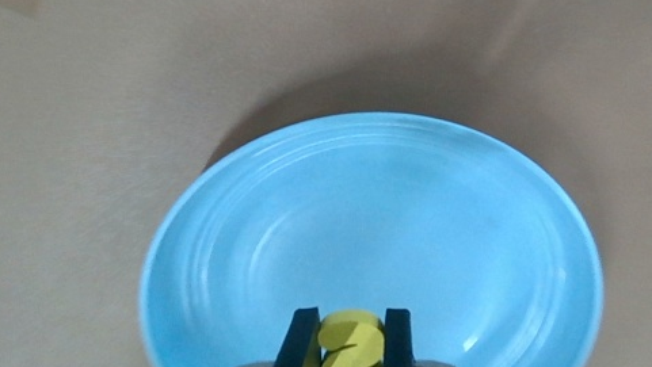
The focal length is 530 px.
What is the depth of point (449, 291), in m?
0.244
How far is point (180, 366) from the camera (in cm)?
23.5
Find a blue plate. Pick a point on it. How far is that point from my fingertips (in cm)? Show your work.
Where the fingertips would meet: at (352, 339), depth ≈ 16.4 cm
Blue plate: at (358, 210), depth ≈ 22.5 cm
Forward = object depth − fingertip depth = 22.5 − 16.4 = 6.1 cm
Right of the fingertips ≈ -0.1 cm
Down from the fingertips ≈ -3.3 cm
Distance = √(forward² + right² + down²) = √(6.1² + (-0.1)² + (-3.3)²) = 6.9 cm
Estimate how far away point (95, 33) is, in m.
0.195
